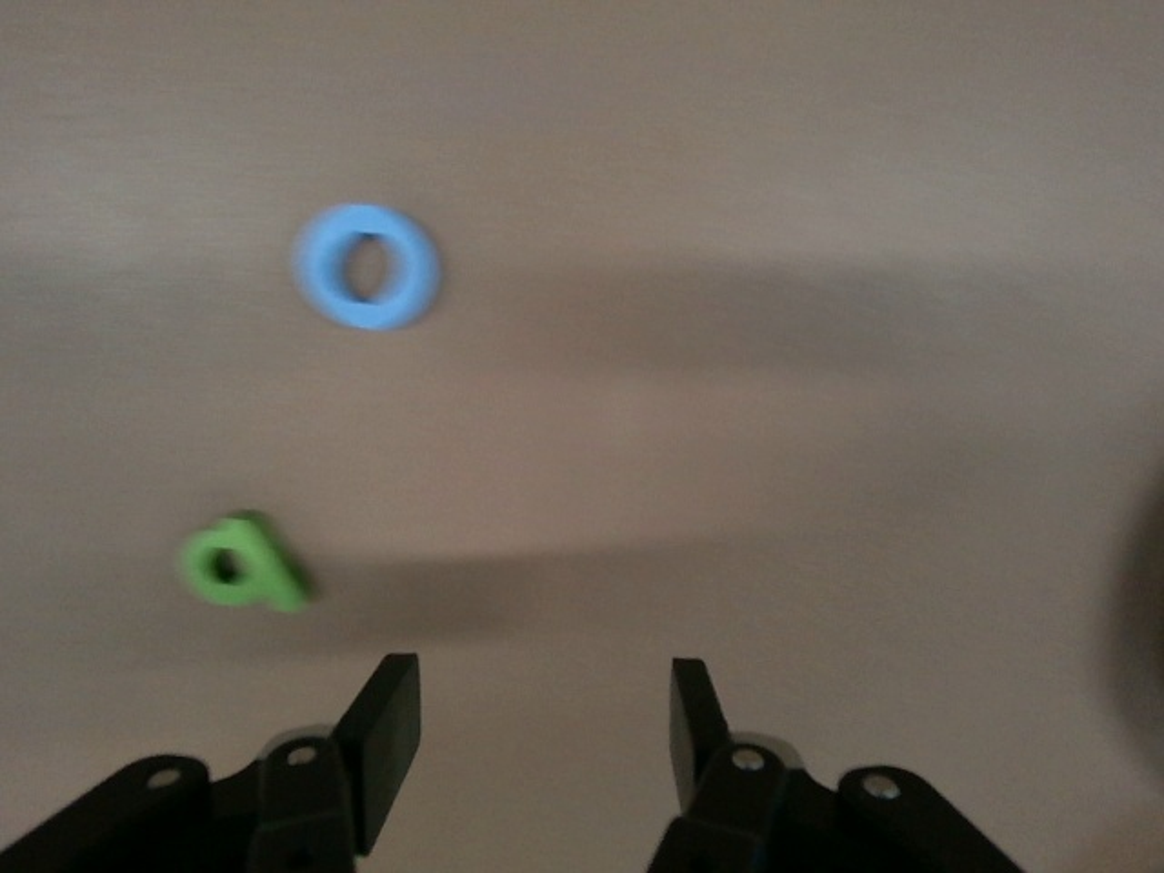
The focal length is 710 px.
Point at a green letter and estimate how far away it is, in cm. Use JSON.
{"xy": [240, 559], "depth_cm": 20.9}
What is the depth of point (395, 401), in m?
0.206
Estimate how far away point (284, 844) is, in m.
0.086
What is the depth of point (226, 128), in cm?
18.4
